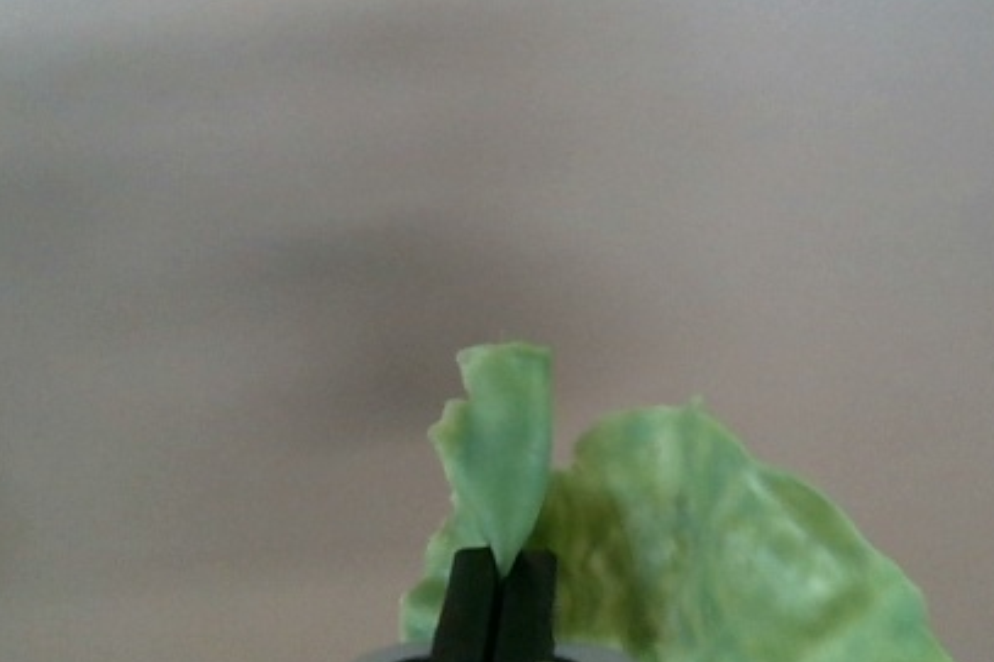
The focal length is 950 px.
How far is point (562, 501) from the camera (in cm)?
16.5
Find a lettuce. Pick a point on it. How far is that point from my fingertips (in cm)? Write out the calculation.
Where the fingertips would meet: pixel (505, 594), depth ≈ 16.4 cm
Lettuce: pixel (704, 563), depth ≈ 15.7 cm
Forward = object depth - fingertip depth = 15.7 - 16.4 = -0.7 cm
Right of the fingertips ≈ 3.4 cm
Down from the fingertips ≈ -0.8 cm
Distance = √(forward² + right² + down²) = √((-0.7)² + 3.4² + (-0.8)²) = 3.6 cm
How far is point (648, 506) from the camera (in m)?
0.163
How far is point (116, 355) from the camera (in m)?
0.488
